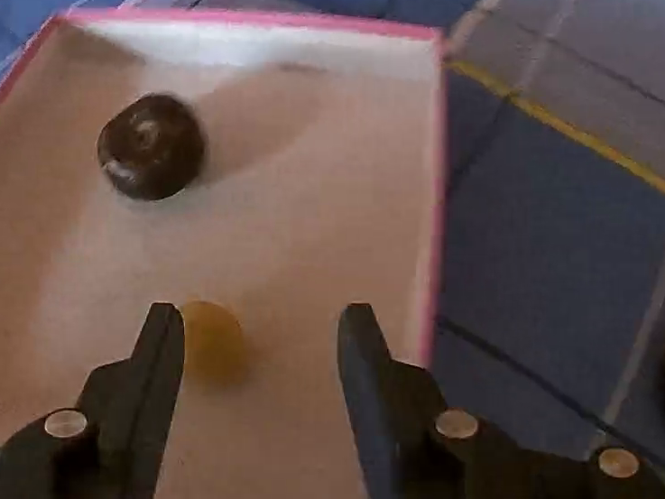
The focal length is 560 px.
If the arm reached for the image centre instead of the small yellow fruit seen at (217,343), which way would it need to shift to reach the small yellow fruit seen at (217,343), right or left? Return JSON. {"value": "left"}
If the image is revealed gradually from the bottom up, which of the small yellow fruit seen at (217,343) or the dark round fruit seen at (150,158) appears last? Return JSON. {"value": "the dark round fruit"}
